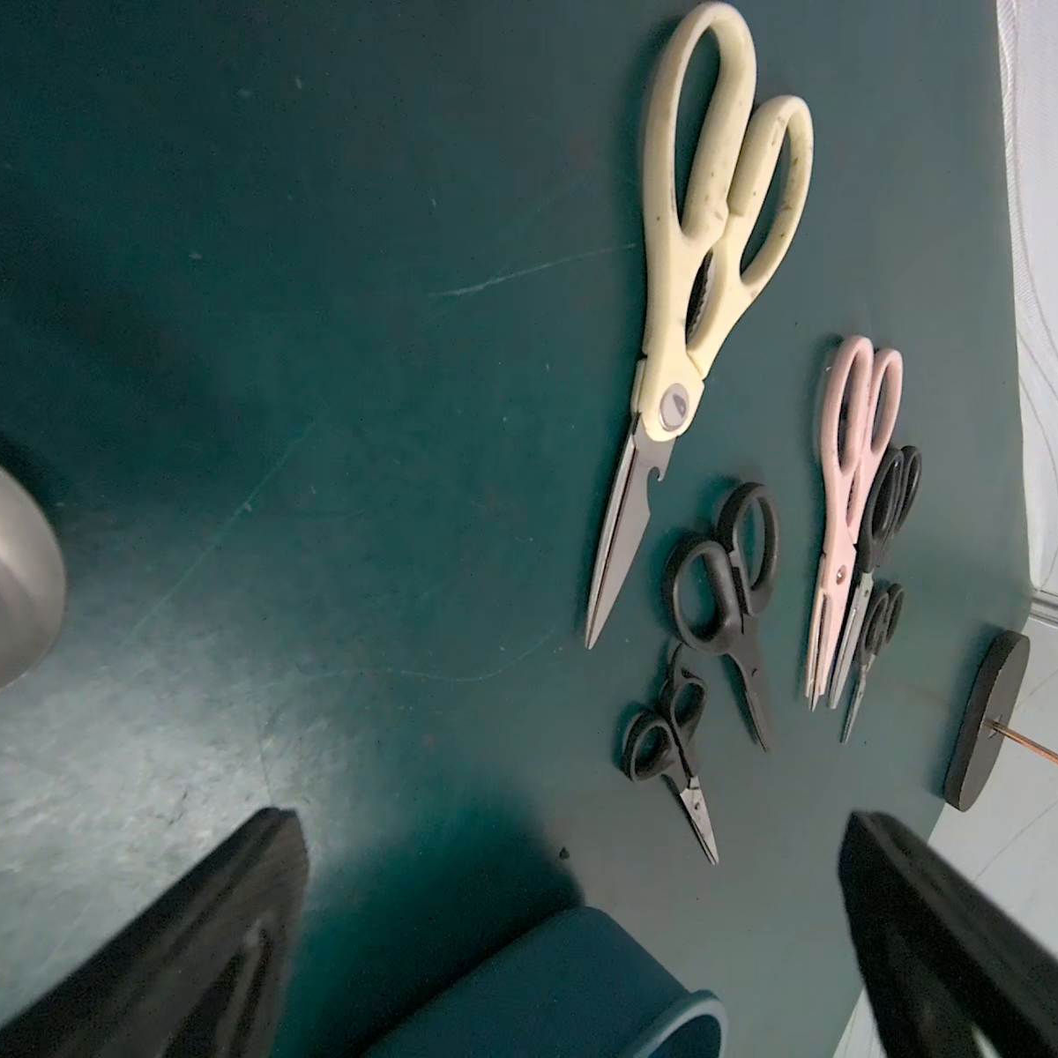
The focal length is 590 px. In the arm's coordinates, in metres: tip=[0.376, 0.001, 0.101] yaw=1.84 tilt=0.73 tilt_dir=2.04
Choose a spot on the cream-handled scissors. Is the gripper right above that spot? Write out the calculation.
Cream-handled scissors: pixel (698, 248)
Spot straight below the gripper: (359, 631)
Offset right in the image ~ 0.119 m
Offset up in the image ~ 0.092 m
Image right, in the arm's axes = (cos(yaw), sin(yaw)) = (cos(1.84), sin(1.84)) = (-0.266, 0.964)
Image up, in the arm's axes = (-sin(yaw), cos(yaw)) = (-0.964, -0.266)
Move = offset right * image right + offset up * image up = 0.119 * (-0.266, 0.964) + 0.092 * (-0.964, -0.266) = (-0.120, 0.090) m
New position = tip + move = (0.376, 0.001) + (-0.120, 0.090) = (0.256, 0.091) m
Length of the move = sqrt((-0.120)**2 + 0.090**2) = 0.150 m
Lined up (within 0.02 m)? 0.150 >= 0.02, so no
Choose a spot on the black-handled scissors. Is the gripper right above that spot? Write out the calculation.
Black-handled scissors: pixel (727, 637)
Spot straight below the gripper: (359, 631)
Offset right in the image ~ 0.159 m
Offset up in the image ~ -0.059 m
Image right, in the arm's axes = (cos(yaw), sin(yaw)) = (cos(1.84), sin(1.84)) = (-0.266, 0.964)
Image up, in the arm's axes = (-sin(yaw), cos(yaw)) = (-0.964, -0.266)
Move = offset right * image right + offset up * image up = 0.159 * (-0.266, 0.964) + (-0.059) * (-0.964, -0.266) = (0.015, 0.169) m
New position = tip + move = (0.376, 0.001) + (0.015, 0.169) = (0.391, 0.170) m
Length of the move = sqrt(0.015**2 + 0.169**2) = 0.170 m
Lined up (within 0.02 m)? 0.170 >= 0.02, so no
